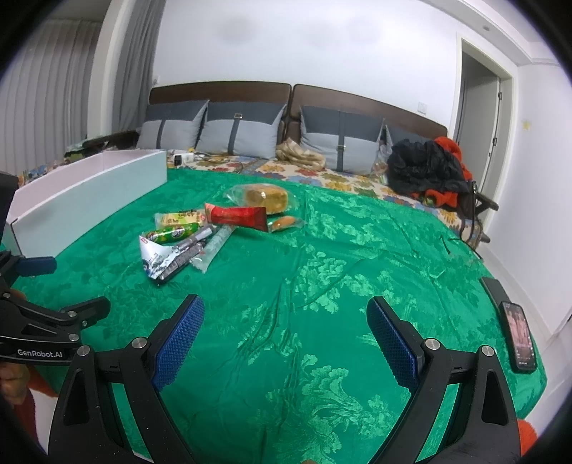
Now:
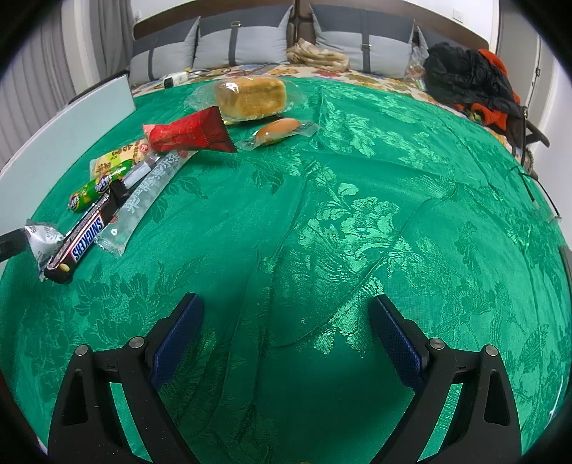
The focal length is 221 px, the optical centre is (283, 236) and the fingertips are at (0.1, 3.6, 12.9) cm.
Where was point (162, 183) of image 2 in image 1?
[223, 241]
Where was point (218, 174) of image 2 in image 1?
[254, 243]
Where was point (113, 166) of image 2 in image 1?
[182, 223]
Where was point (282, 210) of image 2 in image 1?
[290, 262]
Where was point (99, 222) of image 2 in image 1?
[188, 252]
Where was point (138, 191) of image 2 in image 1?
[214, 242]
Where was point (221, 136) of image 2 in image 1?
[262, 223]
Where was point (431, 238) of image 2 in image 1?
[363, 275]
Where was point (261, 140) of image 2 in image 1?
[276, 227]
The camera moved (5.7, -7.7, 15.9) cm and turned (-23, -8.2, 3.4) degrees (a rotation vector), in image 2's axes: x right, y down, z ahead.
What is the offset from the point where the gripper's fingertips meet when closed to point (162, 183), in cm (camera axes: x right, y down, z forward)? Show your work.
In image 1: (223, 241)
Lens distortion: too large to triangulate
Estimated depth ~ 16.9 cm
Right of the camera ~ -10.6 cm
Down from the camera ~ -4.7 cm
Offset = (right, down, depth) - fingertips = (-10.6, -4.7, 16.9) - (0.1, 3.6, 12.9) = (-10.7, -8.3, 4.0) cm
Is that point where the fingertips would close? no
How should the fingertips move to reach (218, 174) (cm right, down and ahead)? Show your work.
In image 1: (254, 243)
Lens distortion: small
Corrected for the turn = (254, 243) rotated by (23, 8.2, -3.4) degrees = (283, 151)
Shift in x = 283 - 218 = 65 px
Pixels from centre = 283 - 283 = 0 px
Depth = (focal length * move right - pixels from centre * move ahead) / shift = (221 * 5.7 - 0 * 15.9) / 65 = (1259.7 - 0) / 65 = 1259.7 / 65 = 19.4 cm
Right of the camera ~ -6.0 cm
Down from the camera ~ -5.8 cm
Offset = (right, down, depth) - fingertips = (-6.0, -5.8, 19.4) - (0.1, 3.6, 12.9) = (-6.1, -9.4, 6.5) cm
Is that point where the fingertips would close? no
